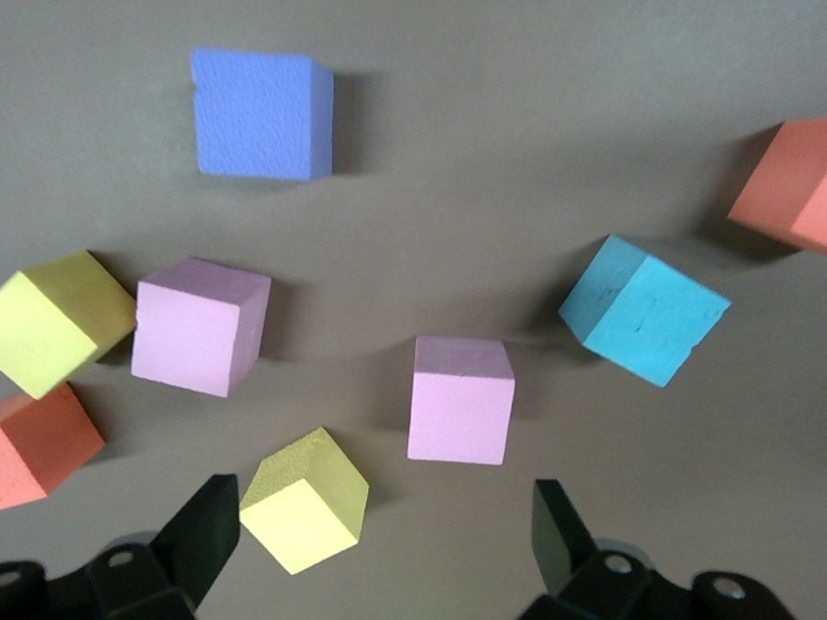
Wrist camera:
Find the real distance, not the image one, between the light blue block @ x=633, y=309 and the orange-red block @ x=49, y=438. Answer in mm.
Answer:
392 mm
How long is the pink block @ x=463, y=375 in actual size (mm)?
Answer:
83 mm
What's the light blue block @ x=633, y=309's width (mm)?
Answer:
78 mm
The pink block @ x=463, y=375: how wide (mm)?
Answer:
59 mm
